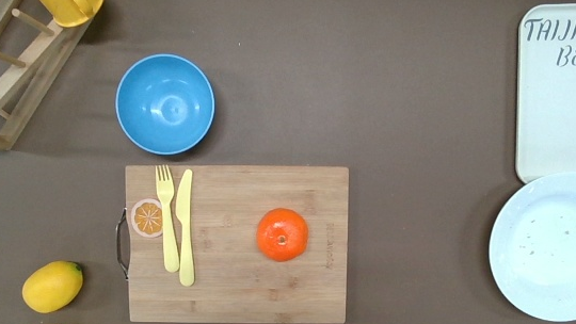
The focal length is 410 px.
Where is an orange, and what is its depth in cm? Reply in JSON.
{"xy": [283, 228], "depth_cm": 55.6}
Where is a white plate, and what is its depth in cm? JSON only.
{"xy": [554, 237], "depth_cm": 62.8}
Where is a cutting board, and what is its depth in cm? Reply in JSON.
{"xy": [240, 287], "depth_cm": 61.9}
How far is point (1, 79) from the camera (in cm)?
53.6
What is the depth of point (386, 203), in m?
0.624
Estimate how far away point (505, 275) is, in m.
0.613
